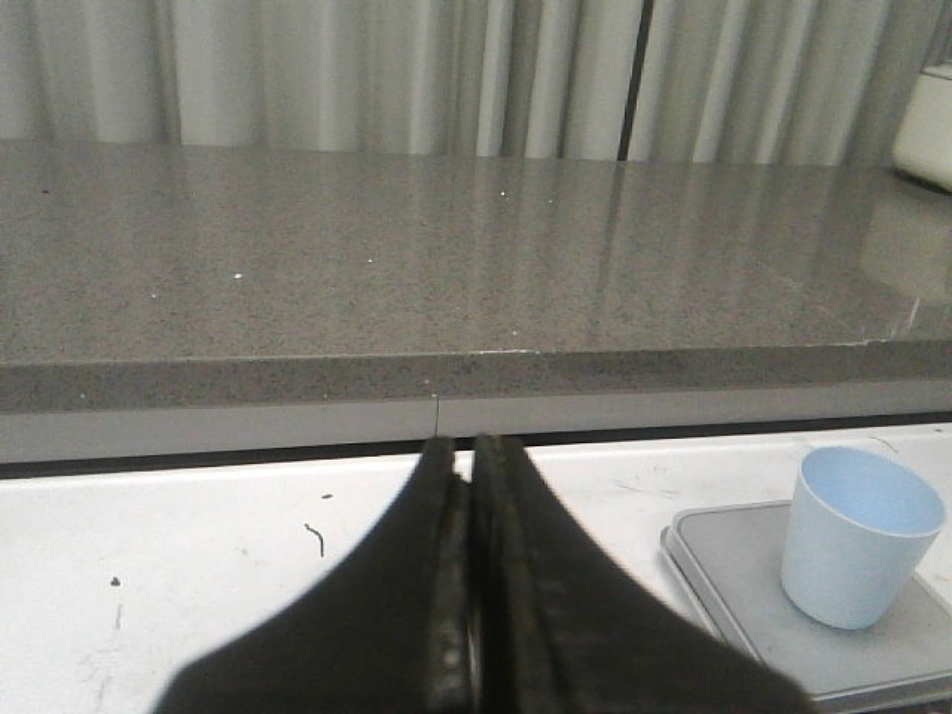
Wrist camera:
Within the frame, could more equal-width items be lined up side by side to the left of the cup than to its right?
Yes
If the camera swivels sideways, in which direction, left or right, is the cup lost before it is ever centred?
Left
